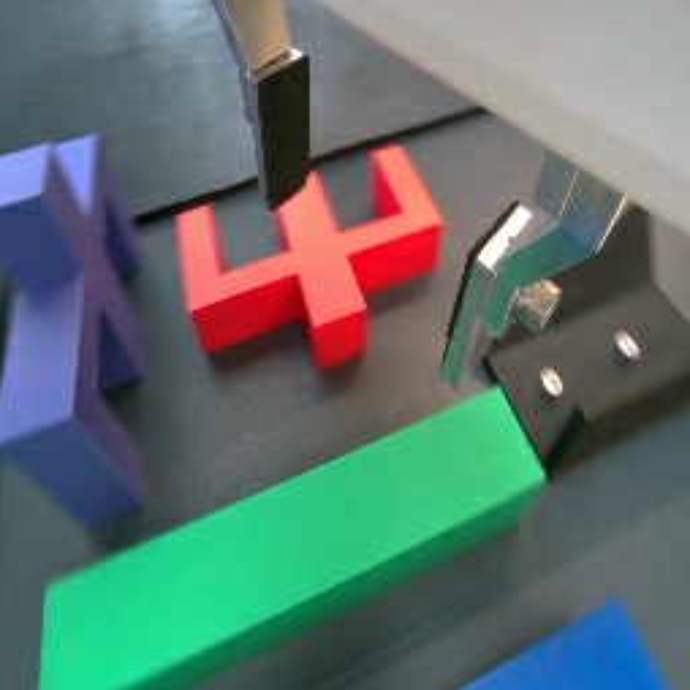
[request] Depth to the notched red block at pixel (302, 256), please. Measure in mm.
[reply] The camera is 249 millimeters from the notched red block at pixel (302, 256).
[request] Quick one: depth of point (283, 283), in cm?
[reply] Maybe 24.4 centimeters.
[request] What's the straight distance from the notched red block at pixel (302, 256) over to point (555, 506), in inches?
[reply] Looks like 6.5 inches.
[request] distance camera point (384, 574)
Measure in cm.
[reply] Around 17.4 centimeters.
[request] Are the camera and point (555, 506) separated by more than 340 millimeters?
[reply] nope
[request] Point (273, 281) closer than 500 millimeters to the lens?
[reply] yep
